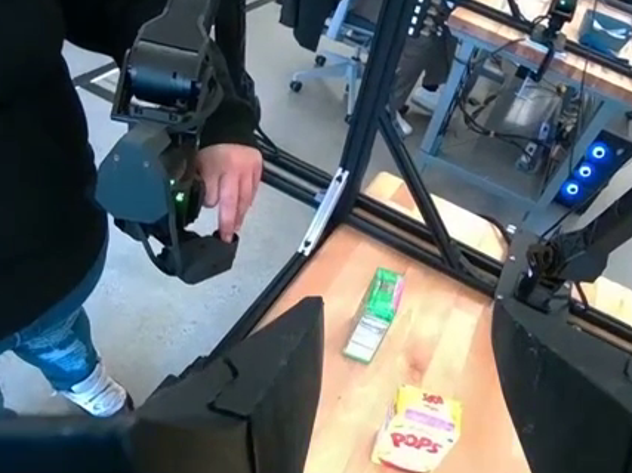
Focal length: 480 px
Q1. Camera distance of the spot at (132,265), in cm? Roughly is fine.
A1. Somewhere near 177 cm.

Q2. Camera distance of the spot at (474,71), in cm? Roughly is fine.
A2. Somewhere near 283 cm.

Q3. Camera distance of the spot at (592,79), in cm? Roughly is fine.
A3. Somewhere near 164 cm.

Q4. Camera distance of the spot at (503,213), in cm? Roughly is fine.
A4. Somewhere near 220 cm.

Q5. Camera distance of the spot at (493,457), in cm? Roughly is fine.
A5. Somewhere near 60 cm.

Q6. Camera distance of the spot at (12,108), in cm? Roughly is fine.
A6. Somewhere near 48 cm.

